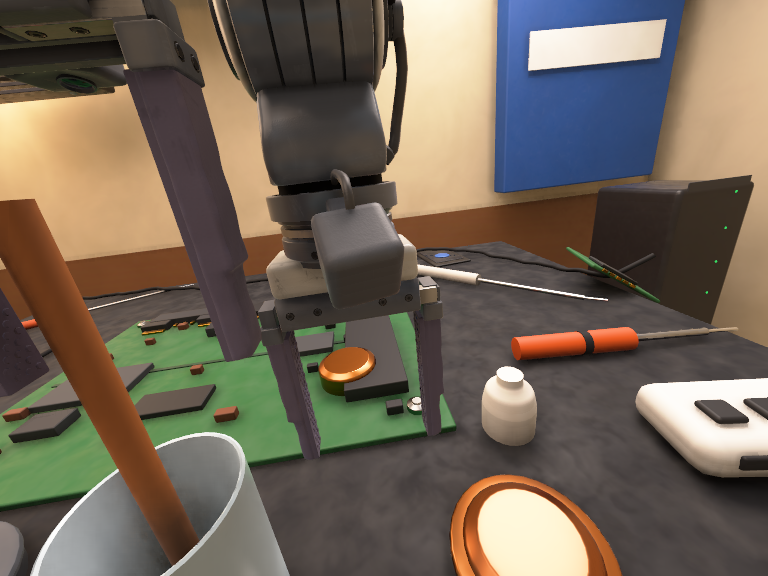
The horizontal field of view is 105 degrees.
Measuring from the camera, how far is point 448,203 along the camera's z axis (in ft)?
5.73

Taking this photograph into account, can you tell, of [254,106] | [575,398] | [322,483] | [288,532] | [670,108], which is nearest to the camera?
[288,532]

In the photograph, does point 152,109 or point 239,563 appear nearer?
point 152,109

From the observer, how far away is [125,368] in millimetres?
549

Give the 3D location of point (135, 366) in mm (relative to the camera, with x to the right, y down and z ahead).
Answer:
(-461, 146, 551)

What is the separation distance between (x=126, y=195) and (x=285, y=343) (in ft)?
6.38

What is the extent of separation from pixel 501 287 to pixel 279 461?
2.059 feet

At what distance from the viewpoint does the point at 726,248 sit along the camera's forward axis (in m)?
1.14

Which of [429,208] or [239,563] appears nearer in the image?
[239,563]

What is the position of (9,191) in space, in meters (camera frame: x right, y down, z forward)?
(-1.875, -0.483, 1.488)

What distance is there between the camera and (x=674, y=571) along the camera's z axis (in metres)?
0.22

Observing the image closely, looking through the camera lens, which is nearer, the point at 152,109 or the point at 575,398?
the point at 152,109

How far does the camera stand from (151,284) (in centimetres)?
170.6

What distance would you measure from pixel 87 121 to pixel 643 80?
274.1 cm

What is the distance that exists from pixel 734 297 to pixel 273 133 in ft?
7.40

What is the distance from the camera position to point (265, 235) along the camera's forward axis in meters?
1.69

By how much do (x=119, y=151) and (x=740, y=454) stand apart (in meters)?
2.20

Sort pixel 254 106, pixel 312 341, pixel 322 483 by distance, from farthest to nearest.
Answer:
1. pixel 254 106
2. pixel 312 341
3. pixel 322 483

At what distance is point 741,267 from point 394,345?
6.443 ft

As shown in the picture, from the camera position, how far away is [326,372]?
437mm

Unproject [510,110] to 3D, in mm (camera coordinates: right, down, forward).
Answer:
(628, -881, 1476)

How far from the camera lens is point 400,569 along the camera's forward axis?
0.24 meters

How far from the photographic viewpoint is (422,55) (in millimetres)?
1484
